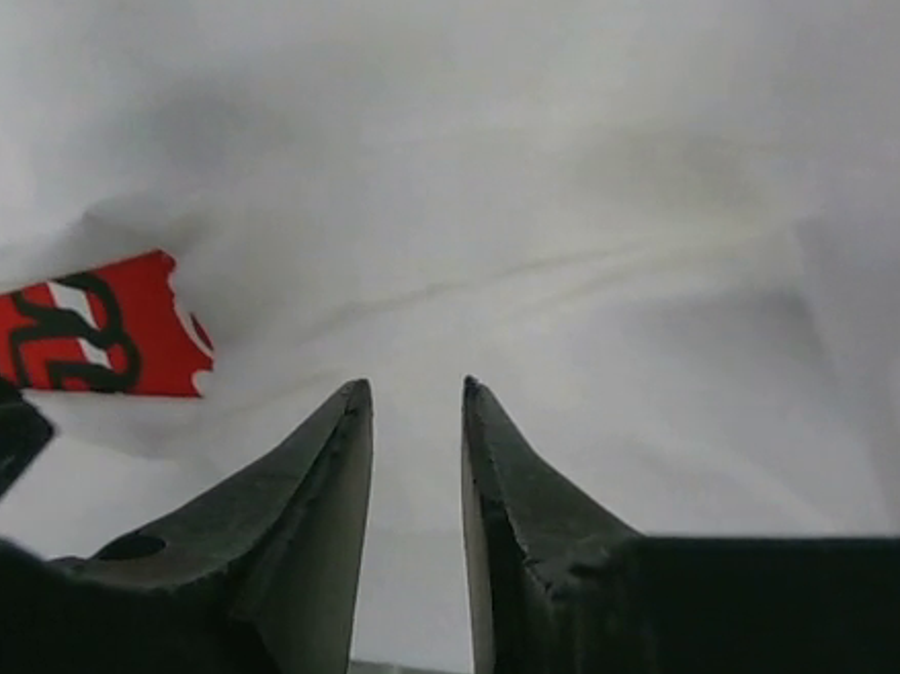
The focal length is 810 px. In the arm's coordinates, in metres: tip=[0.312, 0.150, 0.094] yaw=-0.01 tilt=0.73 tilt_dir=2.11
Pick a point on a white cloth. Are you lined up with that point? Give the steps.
White cloth: at (529, 103)
Spot straight below the gripper: (554, 298)
Gap right in the image ~ -0.009 m
Gap up in the image ~ 0.052 m
Image right, in the arm's axes = (cos(yaw), sin(yaw)) = (cos(-0.01), sin(-0.01)) = (1.000, -0.010)
Image up, in the arm's axes = (-sin(yaw), cos(yaw)) = (0.010, 1.000)
Move = gap right * image right + gap up * image up = -0.009 * (1.000, -0.010) + 0.052 * (0.010, 1.000) = (-0.008, 0.052) m
Target = tip + move = (0.312, 0.150) + (-0.008, 0.052) = (0.304, 0.202) m
Length of the move = sqrt((-0.008)**2 + 0.052**2) = 0.053 m
Lined up (within 0.02 m)? 0.053 >= 0.02, so no
